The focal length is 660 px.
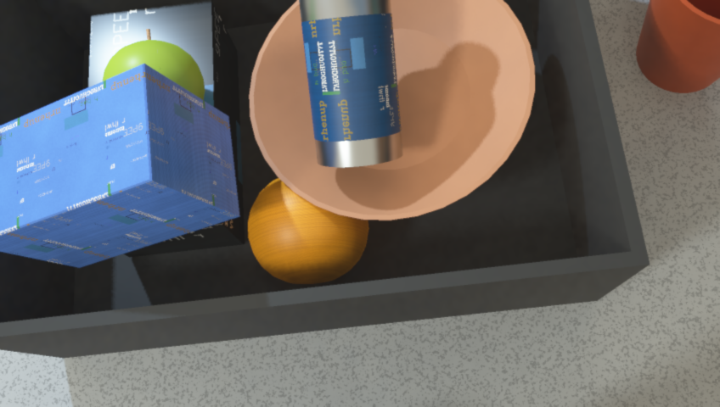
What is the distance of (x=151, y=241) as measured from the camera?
39.2 centimetres

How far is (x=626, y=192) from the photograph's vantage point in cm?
34.6

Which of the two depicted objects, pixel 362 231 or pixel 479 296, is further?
pixel 362 231

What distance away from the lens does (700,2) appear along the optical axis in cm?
47.7

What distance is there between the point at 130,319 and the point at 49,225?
0.212ft

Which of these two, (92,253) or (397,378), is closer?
(92,253)

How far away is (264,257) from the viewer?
417 millimetres

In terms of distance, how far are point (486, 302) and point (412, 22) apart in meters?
0.193

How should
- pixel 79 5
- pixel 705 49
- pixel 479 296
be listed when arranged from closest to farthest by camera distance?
pixel 479 296 < pixel 705 49 < pixel 79 5

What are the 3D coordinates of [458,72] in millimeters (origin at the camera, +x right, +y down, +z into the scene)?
(65, -86, 433)

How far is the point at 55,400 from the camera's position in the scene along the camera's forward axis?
47.1 centimetres

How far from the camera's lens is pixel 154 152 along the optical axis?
32.0 cm

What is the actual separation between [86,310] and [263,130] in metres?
0.197

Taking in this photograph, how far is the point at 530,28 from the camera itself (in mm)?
510

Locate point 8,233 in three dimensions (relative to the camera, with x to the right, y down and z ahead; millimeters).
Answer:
(-183, 16, 344)

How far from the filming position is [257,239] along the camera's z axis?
417 millimetres

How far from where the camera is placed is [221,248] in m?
0.487

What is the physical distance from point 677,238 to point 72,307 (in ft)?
1.423

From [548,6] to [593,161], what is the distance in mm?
129

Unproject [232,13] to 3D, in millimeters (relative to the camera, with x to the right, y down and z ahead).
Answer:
(-101, -150, 524)

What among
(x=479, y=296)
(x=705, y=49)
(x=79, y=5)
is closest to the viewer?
(x=479, y=296)

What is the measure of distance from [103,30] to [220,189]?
7.34 inches

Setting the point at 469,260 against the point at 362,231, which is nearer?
the point at 362,231
